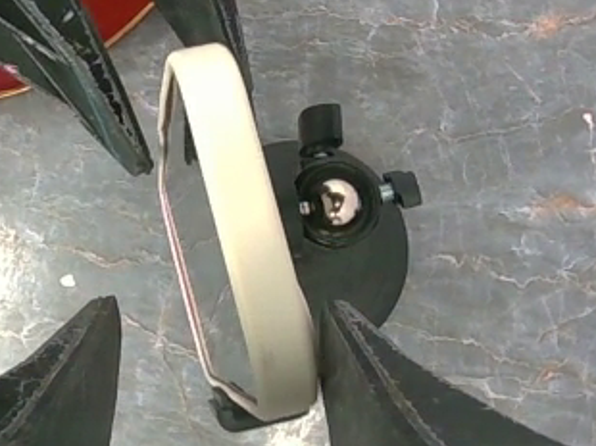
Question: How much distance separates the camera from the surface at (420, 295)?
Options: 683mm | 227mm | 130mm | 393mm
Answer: 393mm

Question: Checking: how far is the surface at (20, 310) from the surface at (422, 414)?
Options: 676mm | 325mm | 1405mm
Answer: 325mm

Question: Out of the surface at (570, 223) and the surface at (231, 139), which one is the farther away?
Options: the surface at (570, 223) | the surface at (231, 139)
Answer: the surface at (570, 223)

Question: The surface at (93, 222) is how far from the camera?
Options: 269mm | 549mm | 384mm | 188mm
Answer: 384mm

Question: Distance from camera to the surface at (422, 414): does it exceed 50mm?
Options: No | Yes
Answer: Yes

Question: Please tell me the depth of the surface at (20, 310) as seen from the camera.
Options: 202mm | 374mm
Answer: 374mm

